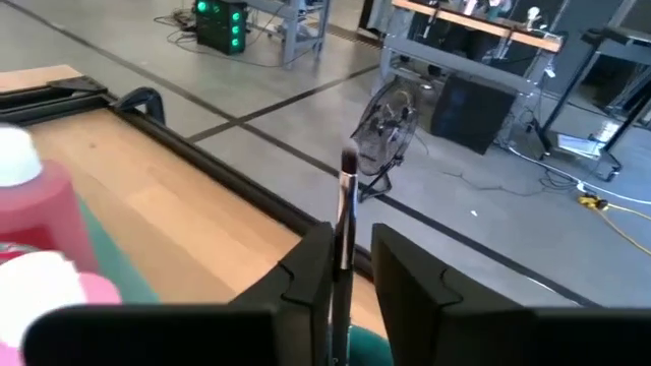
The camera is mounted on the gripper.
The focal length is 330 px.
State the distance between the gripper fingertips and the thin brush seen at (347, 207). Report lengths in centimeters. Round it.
My estimate: 2 cm.
